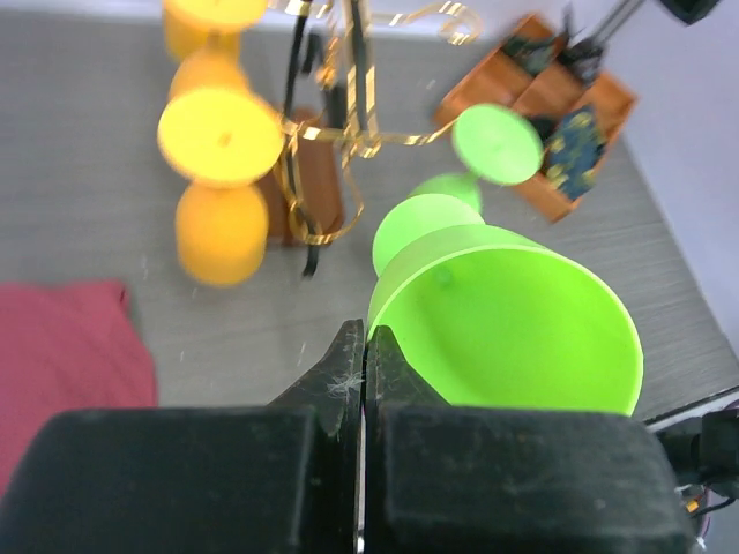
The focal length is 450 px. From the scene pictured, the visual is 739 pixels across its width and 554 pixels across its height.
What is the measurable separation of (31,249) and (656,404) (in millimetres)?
829

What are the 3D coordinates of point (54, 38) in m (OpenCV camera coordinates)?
(-0.407, -0.311, 0.579)

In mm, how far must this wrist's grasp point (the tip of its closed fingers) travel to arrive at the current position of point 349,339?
28

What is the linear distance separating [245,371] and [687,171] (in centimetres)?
83.4

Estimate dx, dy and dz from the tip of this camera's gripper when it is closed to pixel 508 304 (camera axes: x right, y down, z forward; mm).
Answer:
(59, -7, 34)

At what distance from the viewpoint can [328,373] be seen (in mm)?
97

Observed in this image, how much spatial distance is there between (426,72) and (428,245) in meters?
0.71

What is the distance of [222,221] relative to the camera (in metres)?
0.35

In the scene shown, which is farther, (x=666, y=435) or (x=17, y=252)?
(x=666, y=435)

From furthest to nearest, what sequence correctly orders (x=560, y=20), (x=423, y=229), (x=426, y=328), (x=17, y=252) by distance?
(x=560, y=20) → (x=17, y=252) → (x=423, y=229) → (x=426, y=328)

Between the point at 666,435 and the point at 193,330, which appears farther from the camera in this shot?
the point at 666,435

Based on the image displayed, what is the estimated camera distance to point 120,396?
439 mm

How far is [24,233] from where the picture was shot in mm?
483

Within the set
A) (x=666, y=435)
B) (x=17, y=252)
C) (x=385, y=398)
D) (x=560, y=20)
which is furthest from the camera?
(x=560, y=20)

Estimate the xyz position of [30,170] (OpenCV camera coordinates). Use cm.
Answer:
(-38.6, -12.4, 51.0)

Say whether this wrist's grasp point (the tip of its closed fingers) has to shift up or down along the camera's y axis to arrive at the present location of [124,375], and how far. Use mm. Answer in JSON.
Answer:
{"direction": "down", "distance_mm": 79}

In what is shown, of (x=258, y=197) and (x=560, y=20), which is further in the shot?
(x=560, y=20)

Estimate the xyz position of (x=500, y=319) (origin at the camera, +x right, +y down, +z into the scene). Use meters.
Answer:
(0.054, 0.017, 0.187)

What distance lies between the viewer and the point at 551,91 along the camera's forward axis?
0.83 meters

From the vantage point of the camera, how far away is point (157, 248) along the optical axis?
52.0 cm

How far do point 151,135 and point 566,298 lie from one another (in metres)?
0.57

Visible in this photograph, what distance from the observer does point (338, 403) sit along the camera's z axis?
0.08m

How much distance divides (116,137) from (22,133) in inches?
3.83

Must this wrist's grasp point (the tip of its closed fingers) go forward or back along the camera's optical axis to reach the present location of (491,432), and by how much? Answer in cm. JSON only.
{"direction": "back", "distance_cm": 11.6}

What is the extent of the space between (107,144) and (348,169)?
303mm

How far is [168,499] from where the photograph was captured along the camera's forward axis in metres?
0.03

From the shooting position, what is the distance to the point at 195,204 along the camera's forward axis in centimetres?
34.7
